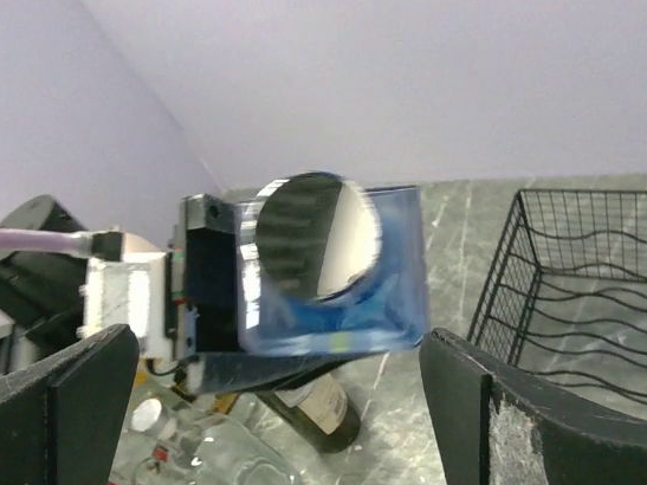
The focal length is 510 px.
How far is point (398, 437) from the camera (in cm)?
60.0
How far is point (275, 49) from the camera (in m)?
0.779
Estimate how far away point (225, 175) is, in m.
1.106
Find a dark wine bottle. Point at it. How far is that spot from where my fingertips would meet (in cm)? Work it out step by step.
Where the fingertips would meet: pixel (278, 339), depth ≈ 14.9 cm
Dark wine bottle: pixel (315, 407), depth ≈ 54.8 cm
Ahead = object depth - fingertip depth = 54.8 - 14.9 = 39.9 cm
Right of the fingertips ≈ 2.4 cm
Down from the fingertips ≈ 12.3 cm
Straight-line distance = √(ahead² + right² + down²) = √(39.9² + 2.4² + 12.3²) = 41.8 cm
